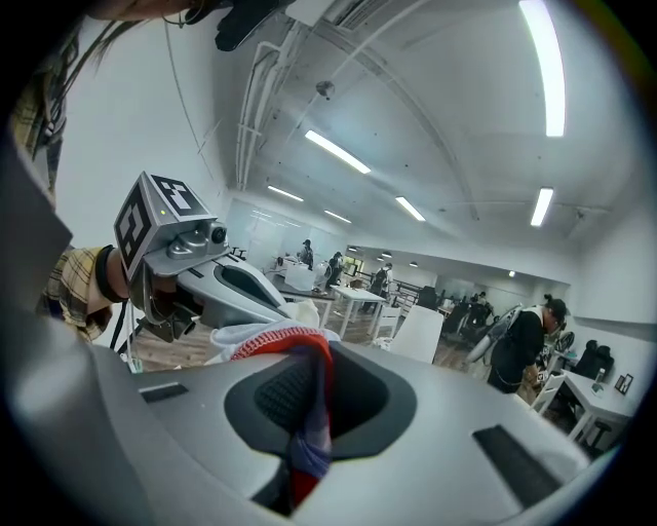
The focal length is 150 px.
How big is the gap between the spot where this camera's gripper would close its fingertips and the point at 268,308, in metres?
0.049

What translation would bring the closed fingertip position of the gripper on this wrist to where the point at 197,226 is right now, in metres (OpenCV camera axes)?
(-0.118, -0.087, 0.014)

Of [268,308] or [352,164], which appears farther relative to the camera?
[352,164]

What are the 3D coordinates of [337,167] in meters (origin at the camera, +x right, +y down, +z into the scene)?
(0.228, -2.412, 3.600)

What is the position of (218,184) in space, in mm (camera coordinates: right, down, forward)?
(-2537, -1796, 2908)

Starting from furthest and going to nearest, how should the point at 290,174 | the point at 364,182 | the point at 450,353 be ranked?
the point at 290,174 → the point at 364,182 → the point at 450,353

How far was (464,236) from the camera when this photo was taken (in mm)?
3324

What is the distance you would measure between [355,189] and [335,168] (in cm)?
101.9

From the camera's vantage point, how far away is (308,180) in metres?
4.837

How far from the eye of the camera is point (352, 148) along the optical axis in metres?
2.732

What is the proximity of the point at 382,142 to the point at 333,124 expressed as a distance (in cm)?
93.7

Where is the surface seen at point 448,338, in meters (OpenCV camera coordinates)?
(2.917, 1.857, 2.996)

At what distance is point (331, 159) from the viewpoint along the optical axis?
331.6 cm

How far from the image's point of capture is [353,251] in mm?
5525

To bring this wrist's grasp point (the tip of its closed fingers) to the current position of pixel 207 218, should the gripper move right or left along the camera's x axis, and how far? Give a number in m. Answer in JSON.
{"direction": "left", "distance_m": 0.113}

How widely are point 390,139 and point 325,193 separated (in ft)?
11.137

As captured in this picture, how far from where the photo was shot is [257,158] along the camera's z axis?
12.746ft

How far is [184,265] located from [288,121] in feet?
11.660

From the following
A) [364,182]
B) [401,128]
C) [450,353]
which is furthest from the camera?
[364,182]

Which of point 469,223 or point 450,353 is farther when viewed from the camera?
point 469,223

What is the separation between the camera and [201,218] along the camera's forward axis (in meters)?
0.121

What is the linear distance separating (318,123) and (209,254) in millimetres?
3308

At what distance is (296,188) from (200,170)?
358.6 cm

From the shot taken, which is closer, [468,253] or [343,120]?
[343,120]

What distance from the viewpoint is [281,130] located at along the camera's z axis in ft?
8.610

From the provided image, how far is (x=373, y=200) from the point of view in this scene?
4.728 metres

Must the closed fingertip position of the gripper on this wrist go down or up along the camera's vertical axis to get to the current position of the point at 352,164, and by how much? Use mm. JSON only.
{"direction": "up", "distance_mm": 1603}
